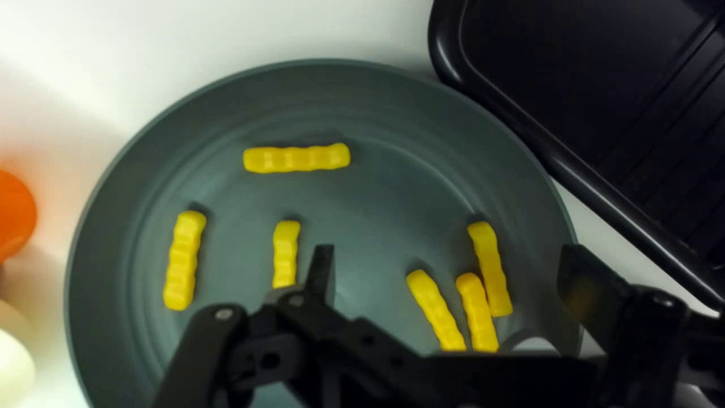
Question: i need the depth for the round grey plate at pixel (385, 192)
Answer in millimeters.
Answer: around 221 millimeters

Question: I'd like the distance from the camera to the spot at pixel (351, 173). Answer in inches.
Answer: around 8.6 inches

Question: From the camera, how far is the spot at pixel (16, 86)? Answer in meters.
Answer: around 0.210 meters

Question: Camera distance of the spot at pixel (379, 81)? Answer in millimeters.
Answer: around 188 millimeters

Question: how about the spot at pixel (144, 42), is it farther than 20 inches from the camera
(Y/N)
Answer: N

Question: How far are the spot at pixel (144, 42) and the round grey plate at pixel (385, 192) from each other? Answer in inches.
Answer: around 5.6 inches

